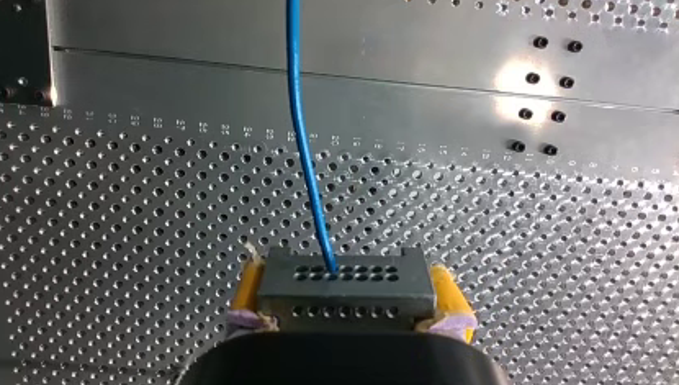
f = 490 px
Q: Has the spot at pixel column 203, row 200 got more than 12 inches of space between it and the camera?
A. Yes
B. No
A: A
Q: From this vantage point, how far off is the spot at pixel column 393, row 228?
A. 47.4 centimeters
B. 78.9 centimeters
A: A
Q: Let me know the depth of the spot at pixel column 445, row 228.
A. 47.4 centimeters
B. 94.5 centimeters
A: A
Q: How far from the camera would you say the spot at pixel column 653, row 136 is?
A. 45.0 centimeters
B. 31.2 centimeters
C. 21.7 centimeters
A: A
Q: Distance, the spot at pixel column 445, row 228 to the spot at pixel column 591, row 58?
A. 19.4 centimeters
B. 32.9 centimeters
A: A
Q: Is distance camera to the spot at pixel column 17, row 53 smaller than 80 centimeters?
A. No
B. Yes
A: B
